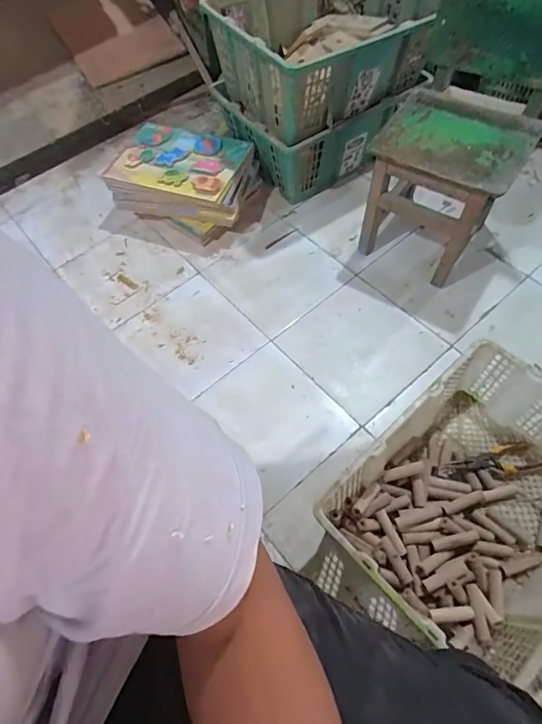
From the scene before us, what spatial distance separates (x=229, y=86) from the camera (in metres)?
1.242

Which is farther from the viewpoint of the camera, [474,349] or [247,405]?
[247,405]

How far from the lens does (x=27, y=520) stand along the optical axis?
137mm

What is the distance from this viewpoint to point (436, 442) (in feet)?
3.030

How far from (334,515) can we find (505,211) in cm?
98.0

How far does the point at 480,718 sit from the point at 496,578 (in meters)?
0.545

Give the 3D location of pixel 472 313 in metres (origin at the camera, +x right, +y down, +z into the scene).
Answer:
(0.486, -0.118, 1.100)

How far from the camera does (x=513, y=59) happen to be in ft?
3.091

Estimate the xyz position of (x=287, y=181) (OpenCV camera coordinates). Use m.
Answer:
(0.046, -0.512, 1.258)

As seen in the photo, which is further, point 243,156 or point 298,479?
point 243,156

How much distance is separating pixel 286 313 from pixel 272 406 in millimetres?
255

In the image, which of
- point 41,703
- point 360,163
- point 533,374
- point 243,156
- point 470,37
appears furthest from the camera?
point 360,163

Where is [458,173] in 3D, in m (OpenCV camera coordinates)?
(0.383, -0.387, 0.921)

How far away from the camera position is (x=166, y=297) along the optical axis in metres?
1.171

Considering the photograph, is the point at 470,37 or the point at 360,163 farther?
the point at 360,163

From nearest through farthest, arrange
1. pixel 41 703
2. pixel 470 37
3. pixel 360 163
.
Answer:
pixel 41 703
pixel 470 37
pixel 360 163

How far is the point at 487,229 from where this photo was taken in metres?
1.214

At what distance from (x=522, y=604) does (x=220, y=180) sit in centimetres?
110.5

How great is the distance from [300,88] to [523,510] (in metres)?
0.995

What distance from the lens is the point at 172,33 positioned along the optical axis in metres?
1.530

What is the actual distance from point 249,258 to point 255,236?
0.264ft

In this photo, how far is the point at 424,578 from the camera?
0.780 meters

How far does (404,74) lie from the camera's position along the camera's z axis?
1.125 meters
